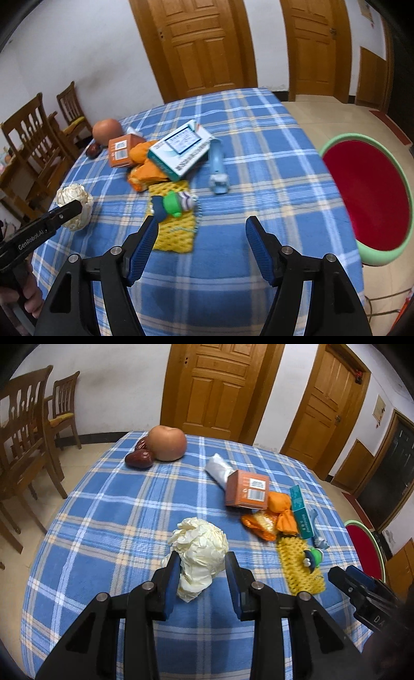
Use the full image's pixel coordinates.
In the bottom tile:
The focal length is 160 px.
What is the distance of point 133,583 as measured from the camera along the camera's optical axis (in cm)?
13.1

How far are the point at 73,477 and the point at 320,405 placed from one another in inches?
107.63

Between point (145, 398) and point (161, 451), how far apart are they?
1365 millimetres

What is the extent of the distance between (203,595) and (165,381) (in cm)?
154.4

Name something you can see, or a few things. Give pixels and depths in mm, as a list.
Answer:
- blue plaid table (108, 509): 181 mm
- crumpled cream paper wad (200, 547): 105 mm
- white packet (220, 470): 243 mm
- apple (169, 444): 242 mm

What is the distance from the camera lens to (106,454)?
0.879 feet

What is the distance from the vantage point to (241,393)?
125.3cm

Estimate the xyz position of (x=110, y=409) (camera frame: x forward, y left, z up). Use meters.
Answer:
(1.106, 0.933, 1.044)

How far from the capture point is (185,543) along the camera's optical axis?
0.110 m

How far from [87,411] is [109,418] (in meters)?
0.309

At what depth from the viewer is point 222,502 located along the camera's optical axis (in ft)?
0.746

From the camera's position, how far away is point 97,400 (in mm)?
987

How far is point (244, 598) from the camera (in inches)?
2.69

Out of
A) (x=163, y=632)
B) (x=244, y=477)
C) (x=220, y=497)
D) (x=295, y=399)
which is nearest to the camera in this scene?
(x=163, y=632)

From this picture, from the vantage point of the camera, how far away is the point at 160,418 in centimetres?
127.6

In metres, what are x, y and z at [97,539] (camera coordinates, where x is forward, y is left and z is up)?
(0.150, 0.123, -0.028)

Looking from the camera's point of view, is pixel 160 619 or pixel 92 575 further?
pixel 92 575

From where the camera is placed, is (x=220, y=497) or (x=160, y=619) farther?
(x=220, y=497)
